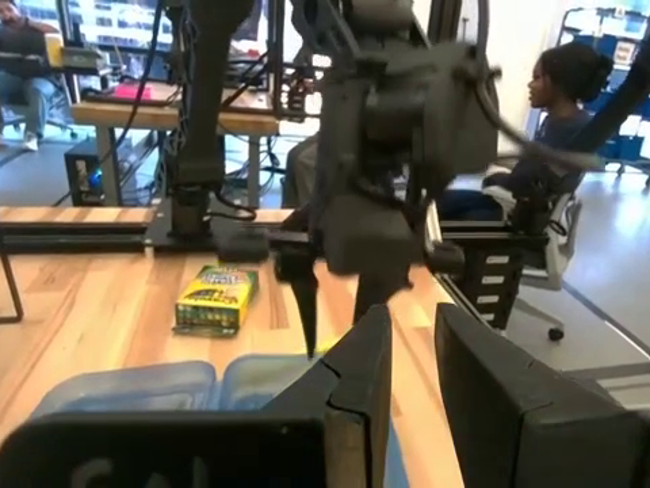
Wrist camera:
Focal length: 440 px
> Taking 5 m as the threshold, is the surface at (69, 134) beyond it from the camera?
no
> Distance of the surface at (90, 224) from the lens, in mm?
723 mm
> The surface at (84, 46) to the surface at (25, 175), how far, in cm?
105.5 cm
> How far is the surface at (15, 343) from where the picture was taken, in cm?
47.8 cm
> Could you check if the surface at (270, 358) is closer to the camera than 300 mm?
no
